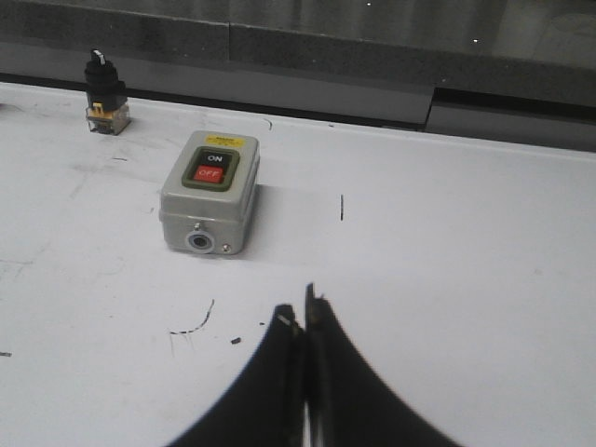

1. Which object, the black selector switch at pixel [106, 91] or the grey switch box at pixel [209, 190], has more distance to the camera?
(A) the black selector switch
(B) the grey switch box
(A) the black selector switch
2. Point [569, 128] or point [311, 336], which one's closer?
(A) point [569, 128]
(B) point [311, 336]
(B) point [311, 336]
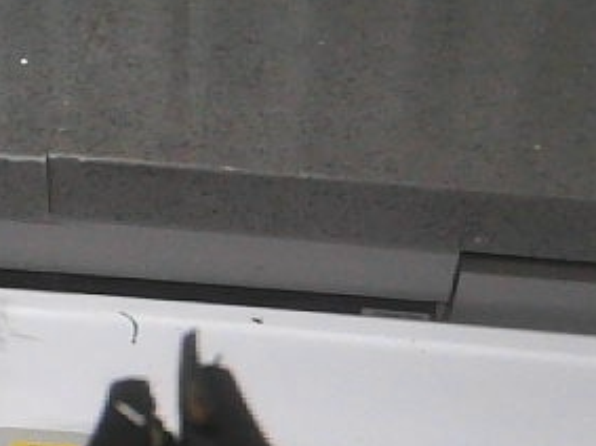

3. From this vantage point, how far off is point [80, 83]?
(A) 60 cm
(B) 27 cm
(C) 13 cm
(A) 60 cm
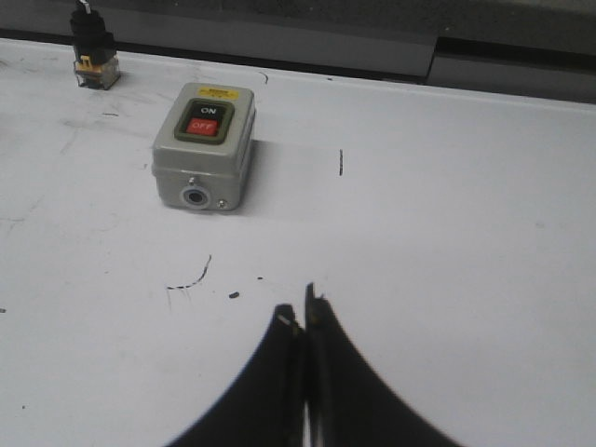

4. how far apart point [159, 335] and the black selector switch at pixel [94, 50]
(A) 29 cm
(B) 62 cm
(A) 29 cm
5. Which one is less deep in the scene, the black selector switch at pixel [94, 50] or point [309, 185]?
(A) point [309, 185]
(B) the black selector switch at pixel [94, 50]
(A) point [309, 185]
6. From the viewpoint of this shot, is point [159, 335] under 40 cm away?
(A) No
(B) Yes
(B) Yes
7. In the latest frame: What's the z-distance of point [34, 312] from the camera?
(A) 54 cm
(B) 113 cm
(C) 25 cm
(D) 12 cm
(C) 25 cm
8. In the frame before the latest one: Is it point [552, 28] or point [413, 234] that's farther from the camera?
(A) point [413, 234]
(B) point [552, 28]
(B) point [552, 28]
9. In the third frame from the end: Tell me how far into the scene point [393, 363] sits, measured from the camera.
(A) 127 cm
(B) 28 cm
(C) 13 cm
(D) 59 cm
(B) 28 cm
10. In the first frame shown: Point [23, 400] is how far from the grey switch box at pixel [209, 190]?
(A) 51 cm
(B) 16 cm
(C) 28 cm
(B) 16 cm
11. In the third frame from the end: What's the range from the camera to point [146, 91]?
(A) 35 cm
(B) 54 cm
(B) 54 cm
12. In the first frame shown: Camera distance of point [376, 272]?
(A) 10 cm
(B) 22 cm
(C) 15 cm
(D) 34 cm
(D) 34 cm
